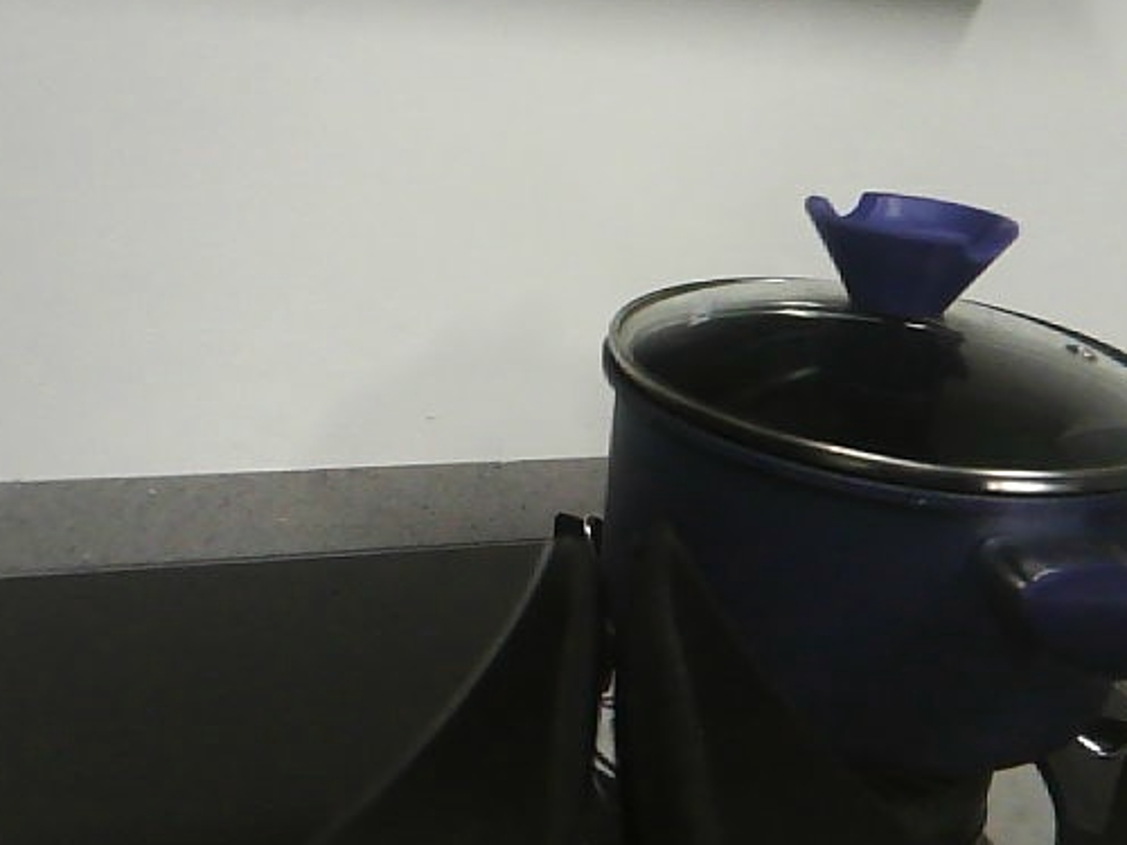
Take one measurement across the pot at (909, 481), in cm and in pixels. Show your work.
Actual size: about 16.3 cm
Opposite edges: (911, 200), (998, 768)
Size in pixels = sqrt((998 - 911)^2 + (768 - 200)^2) = 575 px
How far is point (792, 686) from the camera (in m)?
0.285
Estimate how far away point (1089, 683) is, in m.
0.288
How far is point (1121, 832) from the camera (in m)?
0.366
